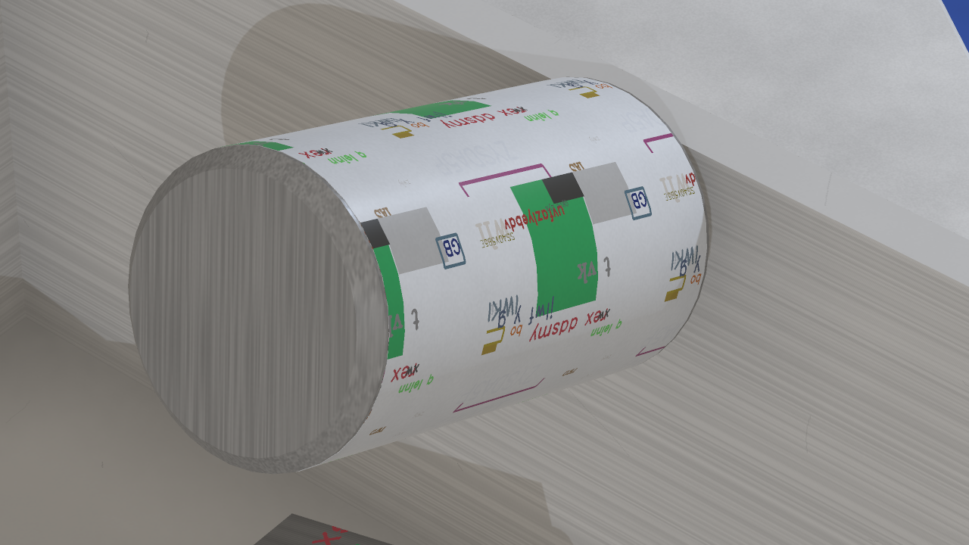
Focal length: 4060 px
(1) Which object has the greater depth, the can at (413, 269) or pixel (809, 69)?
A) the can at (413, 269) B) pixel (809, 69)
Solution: B) pixel (809, 69)
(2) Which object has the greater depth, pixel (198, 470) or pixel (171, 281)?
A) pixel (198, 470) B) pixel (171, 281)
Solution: A) pixel (198, 470)
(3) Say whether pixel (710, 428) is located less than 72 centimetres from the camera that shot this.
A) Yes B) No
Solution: B) No
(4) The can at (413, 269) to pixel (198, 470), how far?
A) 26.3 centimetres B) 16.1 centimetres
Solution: A) 26.3 centimetres
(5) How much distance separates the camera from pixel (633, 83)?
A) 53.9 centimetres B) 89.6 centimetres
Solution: B) 89.6 centimetres
